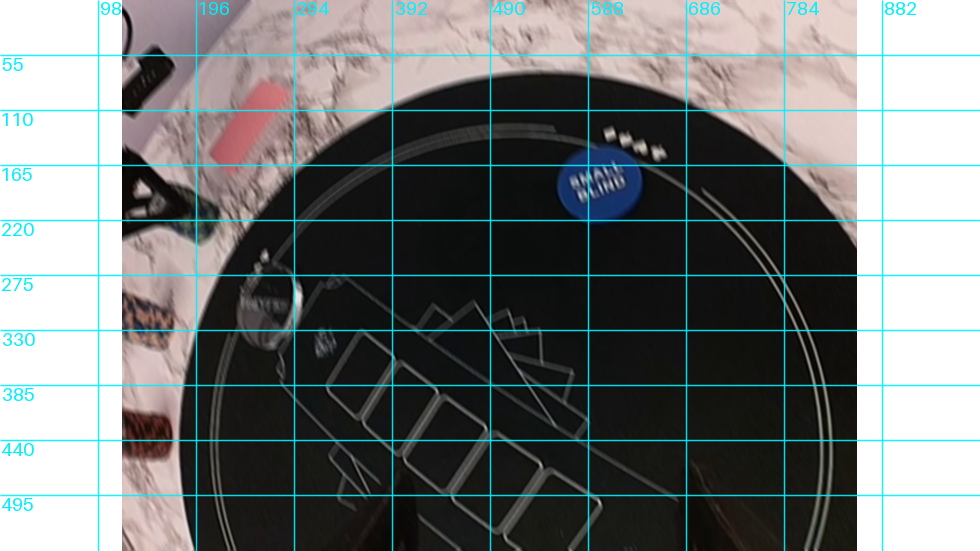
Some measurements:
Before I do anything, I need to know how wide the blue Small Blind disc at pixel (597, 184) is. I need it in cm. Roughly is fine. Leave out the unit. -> 5
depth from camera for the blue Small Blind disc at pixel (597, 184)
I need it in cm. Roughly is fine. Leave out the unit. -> 28
